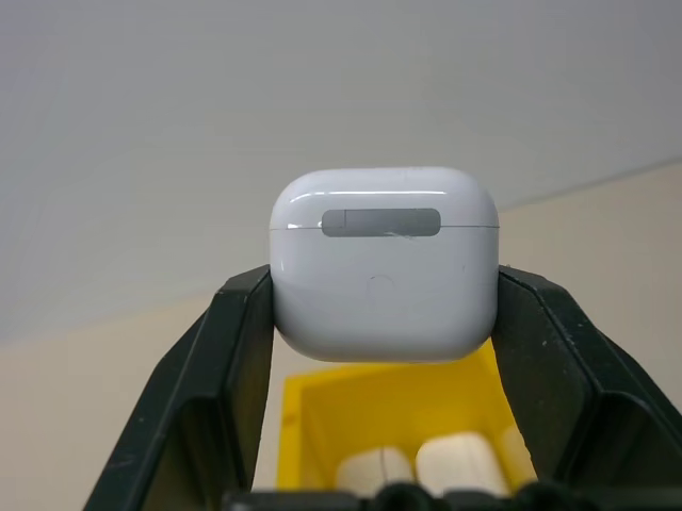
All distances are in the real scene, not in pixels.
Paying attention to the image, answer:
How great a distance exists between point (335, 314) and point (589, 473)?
0.052 m

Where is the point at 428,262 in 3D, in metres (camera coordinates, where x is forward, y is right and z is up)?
(0.086, 0.018, -0.001)

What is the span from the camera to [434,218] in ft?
0.281

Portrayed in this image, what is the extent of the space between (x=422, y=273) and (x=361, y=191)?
0.069ft

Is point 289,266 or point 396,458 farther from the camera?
point 396,458

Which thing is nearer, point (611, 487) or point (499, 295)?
point (611, 487)

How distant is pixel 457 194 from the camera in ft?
0.282

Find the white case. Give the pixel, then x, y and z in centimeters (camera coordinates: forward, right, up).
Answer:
[384, 261], at (8.7, 0.9, -0.1)

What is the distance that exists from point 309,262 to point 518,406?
0.050 m

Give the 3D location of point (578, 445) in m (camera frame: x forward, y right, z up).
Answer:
(0.063, 0.036, -0.029)

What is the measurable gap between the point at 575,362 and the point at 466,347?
26mm

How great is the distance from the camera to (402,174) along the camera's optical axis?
8.9cm

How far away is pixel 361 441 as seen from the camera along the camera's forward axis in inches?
9.08

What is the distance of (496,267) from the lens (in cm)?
8.9

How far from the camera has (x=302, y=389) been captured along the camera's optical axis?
225mm

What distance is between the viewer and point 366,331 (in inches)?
3.48

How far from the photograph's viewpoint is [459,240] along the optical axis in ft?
0.280
